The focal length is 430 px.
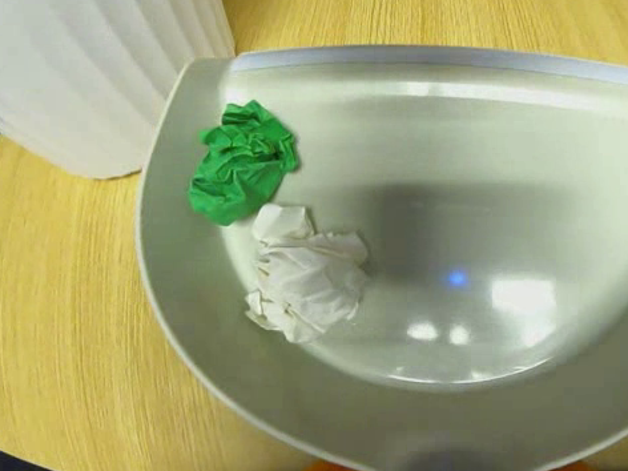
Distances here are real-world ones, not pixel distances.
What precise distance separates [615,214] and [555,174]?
0.028 meters

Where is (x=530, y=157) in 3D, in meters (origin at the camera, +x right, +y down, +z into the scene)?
(0.074, -0.032, 0.133)

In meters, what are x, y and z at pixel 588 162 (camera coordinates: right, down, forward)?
(0.096, -0.032, 0.127)

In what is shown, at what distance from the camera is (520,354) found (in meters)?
0.127

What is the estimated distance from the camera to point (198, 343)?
0.404 ft

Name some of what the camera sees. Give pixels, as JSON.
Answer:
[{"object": "crumpled green paper ball", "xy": [242, 161]}, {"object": "pale grey-white plastic dustpan", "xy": [450, 222]}, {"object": "crumpled white paper wad", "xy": [305, 274]}]

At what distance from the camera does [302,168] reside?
0.154m

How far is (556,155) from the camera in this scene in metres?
0.130

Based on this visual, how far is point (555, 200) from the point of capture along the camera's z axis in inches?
5.17

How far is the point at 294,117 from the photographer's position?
15.4cm

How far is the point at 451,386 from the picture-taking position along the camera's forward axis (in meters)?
0.129

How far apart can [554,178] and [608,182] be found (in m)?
0.022

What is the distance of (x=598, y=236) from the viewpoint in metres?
0.125

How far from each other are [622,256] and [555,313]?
35 mm
